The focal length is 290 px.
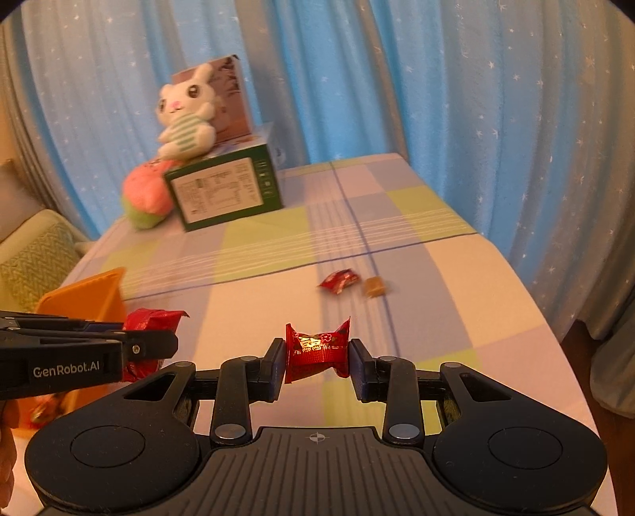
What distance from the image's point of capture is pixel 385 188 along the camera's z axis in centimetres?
53.4

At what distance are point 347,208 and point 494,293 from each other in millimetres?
283

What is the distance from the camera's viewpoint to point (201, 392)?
84 millimetres

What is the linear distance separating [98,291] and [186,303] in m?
0.16

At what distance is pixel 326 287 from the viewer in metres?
0.36

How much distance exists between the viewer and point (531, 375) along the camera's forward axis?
212mm

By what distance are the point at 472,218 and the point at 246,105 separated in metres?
0.68

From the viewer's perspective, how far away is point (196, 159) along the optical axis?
1.591ft

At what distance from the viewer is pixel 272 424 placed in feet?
0.78

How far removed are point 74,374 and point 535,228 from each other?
1.09 metres

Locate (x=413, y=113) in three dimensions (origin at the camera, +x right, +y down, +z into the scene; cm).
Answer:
(24.9, -41.3, 65.5)

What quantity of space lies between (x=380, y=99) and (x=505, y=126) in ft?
1.12

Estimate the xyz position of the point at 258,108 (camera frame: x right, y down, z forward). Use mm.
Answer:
(-145, -419, 660)

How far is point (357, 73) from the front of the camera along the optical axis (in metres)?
0.62

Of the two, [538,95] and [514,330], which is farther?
[538,95]

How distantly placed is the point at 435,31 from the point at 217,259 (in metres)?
0.73

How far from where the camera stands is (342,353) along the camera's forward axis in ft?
0.45

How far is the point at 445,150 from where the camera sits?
0.72m

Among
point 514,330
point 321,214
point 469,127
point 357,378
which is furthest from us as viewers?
point 469,127

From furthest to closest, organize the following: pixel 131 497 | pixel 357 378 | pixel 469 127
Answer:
pixel 469 127, pixel 357 378, pixel 131 497

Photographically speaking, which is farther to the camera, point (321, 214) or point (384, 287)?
point (321, 214)

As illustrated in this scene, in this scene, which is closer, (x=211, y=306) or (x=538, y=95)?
(x=211, y=306)

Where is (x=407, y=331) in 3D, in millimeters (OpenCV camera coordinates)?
(92, 57, 289)
